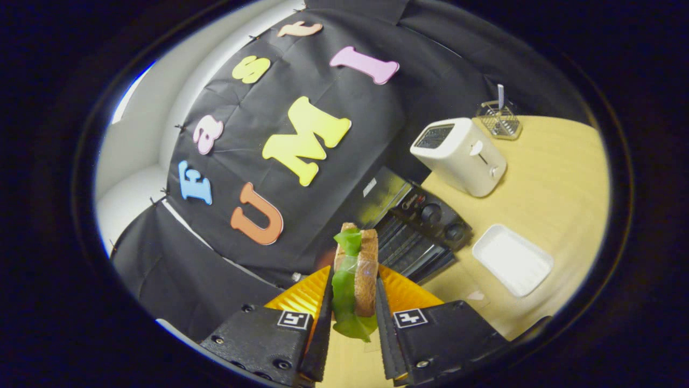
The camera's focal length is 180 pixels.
<question>Does point column 359, row 238 lie beyond 20 centimetres of the camera?</question>
<answer>no</answer>
<question>Seen from the camera, which is farther off, point column 469, row 277 or point column 231, row 149? Tell me briefly.</question>
<answer>Point column 231, row 149.</answer>
<question>Estimate the camera's range to point column 441, row 229. (Unit: cm) Tell me briefly.</question>
<answer>About 25.3 centimetres.</answer>
<question>How far would I have to move to get from point column 441, row 229 to point column 231, row 149 in a straight line? (Unit: cm) Tell me briefly.</question>
<answer>Estimated: 94.1 centimetres.</answer>
<question>distance from point column 357, row 154 to point column 359, row 238? (Unit: cm) Answer in a sentence.</question>
<answer>It's about 58.3 centimetres.</answer>
